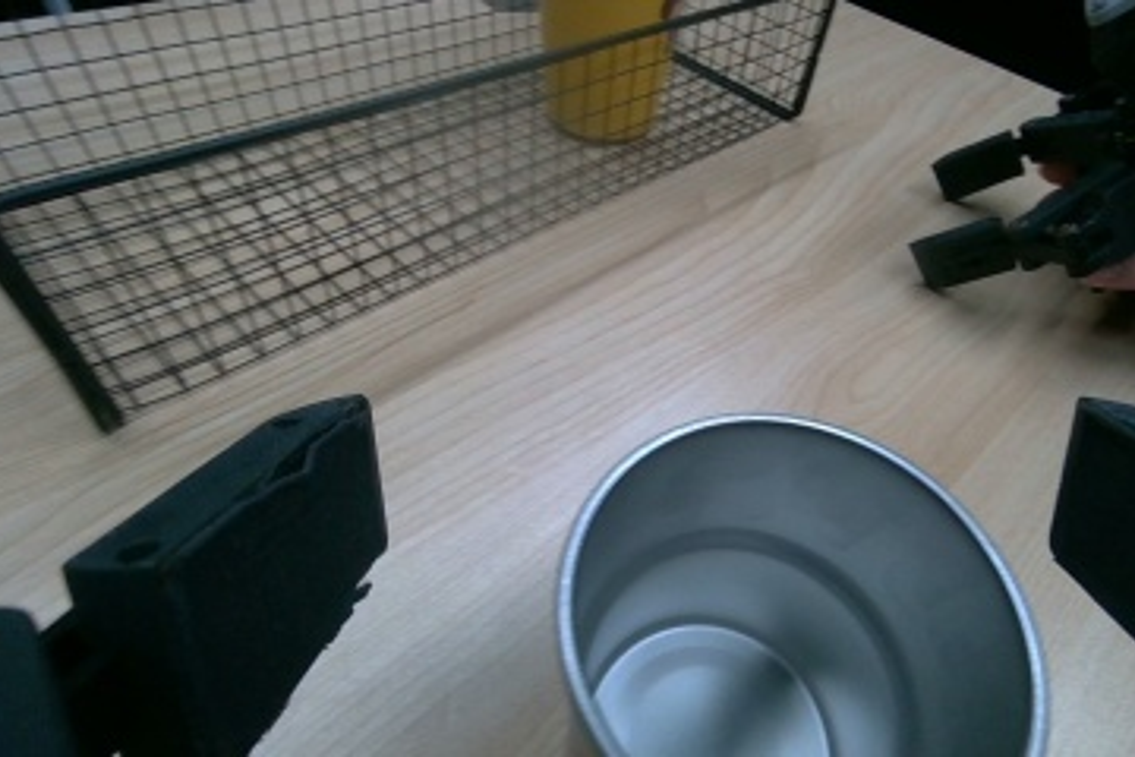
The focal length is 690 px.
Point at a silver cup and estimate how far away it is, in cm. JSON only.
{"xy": [796, 616], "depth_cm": 16.9}
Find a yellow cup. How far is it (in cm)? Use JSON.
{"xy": [606, 86], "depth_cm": 33.3}
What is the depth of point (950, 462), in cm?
24.4
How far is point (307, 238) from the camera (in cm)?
28.2
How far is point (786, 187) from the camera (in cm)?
35.6
